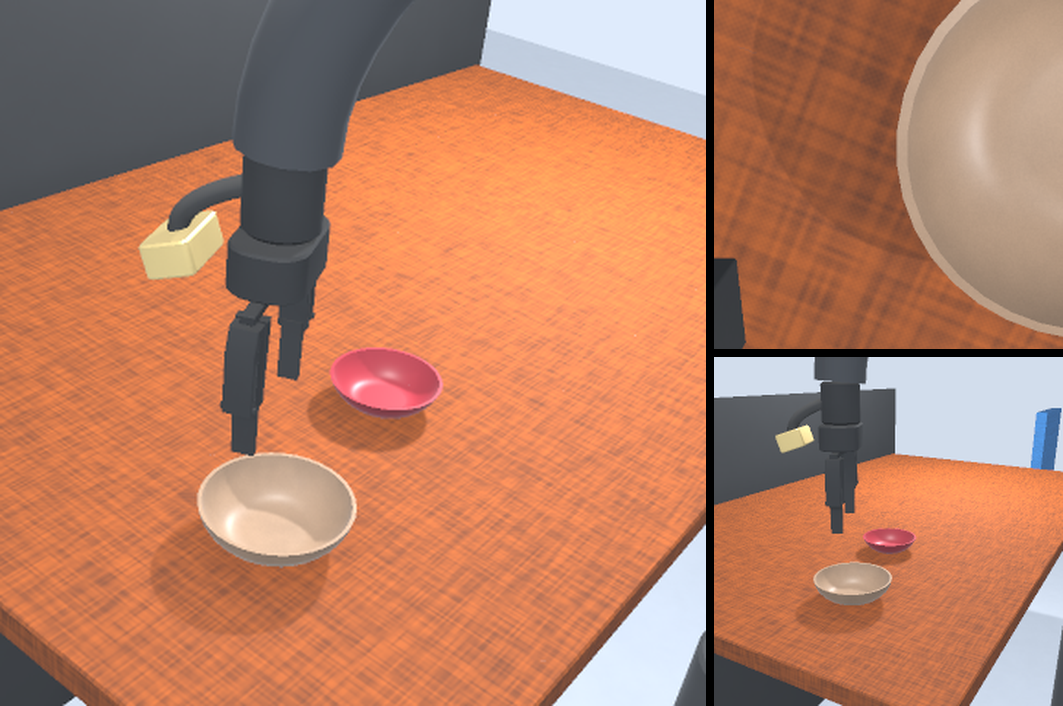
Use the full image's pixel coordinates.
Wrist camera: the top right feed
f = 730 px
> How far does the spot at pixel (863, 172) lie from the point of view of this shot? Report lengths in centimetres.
24.9 centimetres
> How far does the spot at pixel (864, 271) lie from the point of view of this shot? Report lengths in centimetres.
26.1 centimetres
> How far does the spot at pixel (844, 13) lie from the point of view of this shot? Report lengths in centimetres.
23.2 centimetres
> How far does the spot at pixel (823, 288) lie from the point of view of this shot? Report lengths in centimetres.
26.6 centimetres
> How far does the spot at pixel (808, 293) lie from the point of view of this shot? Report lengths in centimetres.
26.7 centimetres
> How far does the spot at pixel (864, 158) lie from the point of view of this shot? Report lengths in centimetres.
24.7 centimetres
